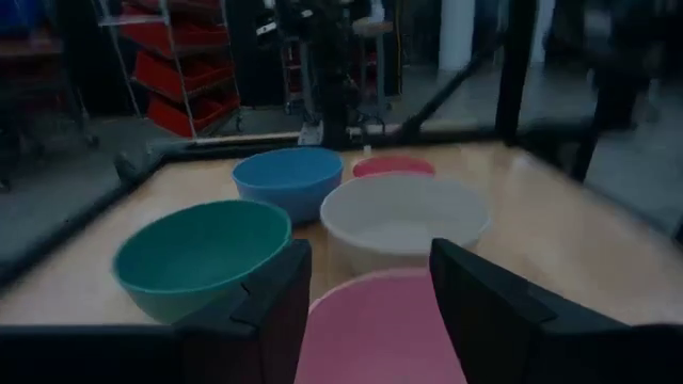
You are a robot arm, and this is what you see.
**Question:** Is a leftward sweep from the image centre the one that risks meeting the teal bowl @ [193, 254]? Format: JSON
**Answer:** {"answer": "yes"}

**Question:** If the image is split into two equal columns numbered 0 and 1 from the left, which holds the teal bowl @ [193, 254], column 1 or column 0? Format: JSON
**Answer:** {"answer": "column 0"}

